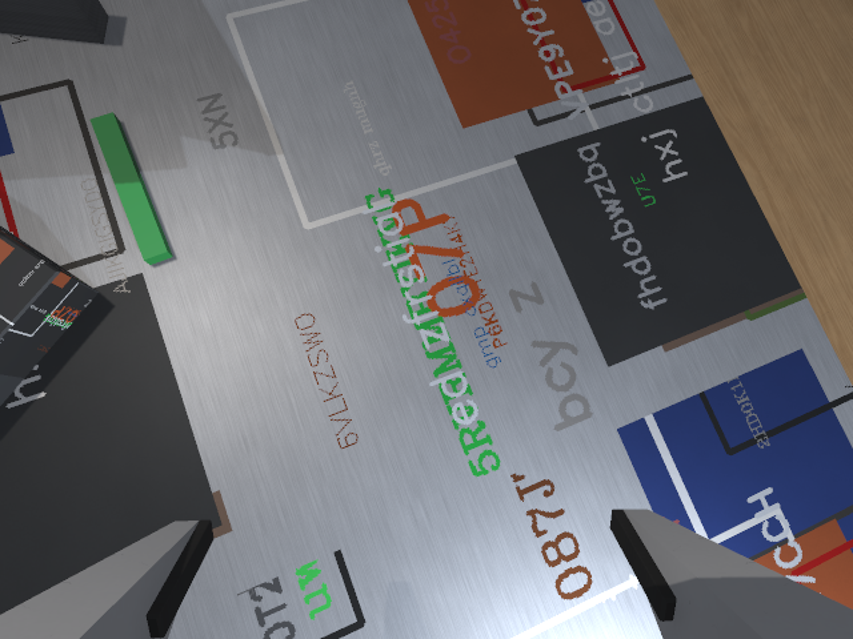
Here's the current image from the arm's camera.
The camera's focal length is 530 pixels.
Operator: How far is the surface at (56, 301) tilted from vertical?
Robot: 0°
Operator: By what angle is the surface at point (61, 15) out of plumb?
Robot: 0°
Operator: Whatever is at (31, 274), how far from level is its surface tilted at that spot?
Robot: 0°
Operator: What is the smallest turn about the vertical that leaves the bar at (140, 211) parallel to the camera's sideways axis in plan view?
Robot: 66°
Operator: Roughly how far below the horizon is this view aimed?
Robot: 76°
